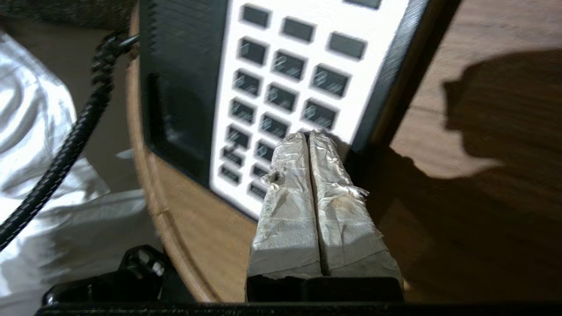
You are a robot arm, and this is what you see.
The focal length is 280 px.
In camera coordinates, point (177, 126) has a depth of 190 mm.
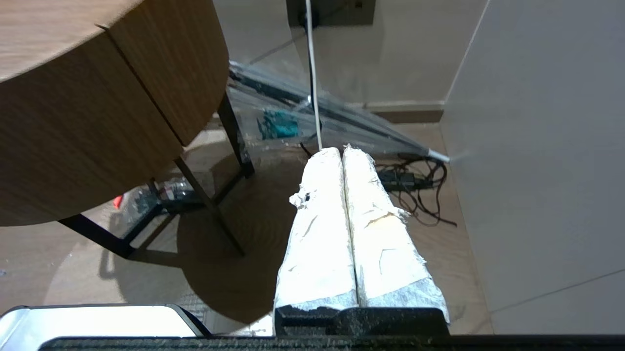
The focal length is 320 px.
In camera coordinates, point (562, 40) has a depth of 418 mm.
